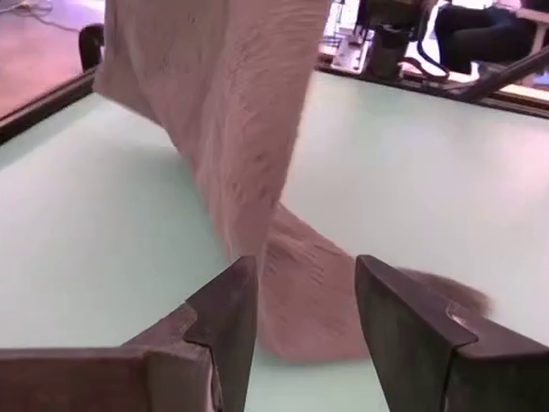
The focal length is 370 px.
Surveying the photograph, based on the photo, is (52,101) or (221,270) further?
(52,101)

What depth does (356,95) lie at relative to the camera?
0.590 meters

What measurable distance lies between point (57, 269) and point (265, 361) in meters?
0.168

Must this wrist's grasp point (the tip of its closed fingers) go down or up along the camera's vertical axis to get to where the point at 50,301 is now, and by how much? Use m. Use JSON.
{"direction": "down", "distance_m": 0.045}

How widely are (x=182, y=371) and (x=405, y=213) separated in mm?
360

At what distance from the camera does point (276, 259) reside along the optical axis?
0.287 meters

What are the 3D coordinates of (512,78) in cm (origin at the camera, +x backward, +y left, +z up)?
(-57.8, -37.3, 19.9)

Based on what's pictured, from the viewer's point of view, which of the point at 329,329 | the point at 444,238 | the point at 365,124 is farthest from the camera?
the point at 365,124

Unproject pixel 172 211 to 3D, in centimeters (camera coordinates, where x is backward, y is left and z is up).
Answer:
(-33.7, 9.3, -0.5)

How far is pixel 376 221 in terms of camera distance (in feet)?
1.179

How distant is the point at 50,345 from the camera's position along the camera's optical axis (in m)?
0.227

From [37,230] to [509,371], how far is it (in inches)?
13.34

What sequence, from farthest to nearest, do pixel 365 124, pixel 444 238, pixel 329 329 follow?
1. pixel 365 124
2. pixel 444 238
3. pixel 329 329

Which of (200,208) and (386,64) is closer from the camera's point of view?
(200,208)

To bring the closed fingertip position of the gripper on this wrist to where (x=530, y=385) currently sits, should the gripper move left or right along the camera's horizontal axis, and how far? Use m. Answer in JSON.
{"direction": "right", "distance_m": 0.021}

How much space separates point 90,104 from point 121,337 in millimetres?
352

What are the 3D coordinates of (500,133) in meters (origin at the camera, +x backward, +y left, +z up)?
(-0.548, -0.334, 0.107)

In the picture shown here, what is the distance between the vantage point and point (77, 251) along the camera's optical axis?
287 millimetres

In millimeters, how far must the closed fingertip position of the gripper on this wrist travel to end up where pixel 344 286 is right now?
183

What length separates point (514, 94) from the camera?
631 mm

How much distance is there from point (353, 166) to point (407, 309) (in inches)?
14.58

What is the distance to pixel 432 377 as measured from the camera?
6.4cm

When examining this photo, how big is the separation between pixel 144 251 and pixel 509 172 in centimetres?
43.9

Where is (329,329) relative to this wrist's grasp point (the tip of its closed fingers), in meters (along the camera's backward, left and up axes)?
(-0.146, -0.029, -0.064)

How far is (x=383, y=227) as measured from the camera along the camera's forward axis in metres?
0.353

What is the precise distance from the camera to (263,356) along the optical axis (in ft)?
0.776
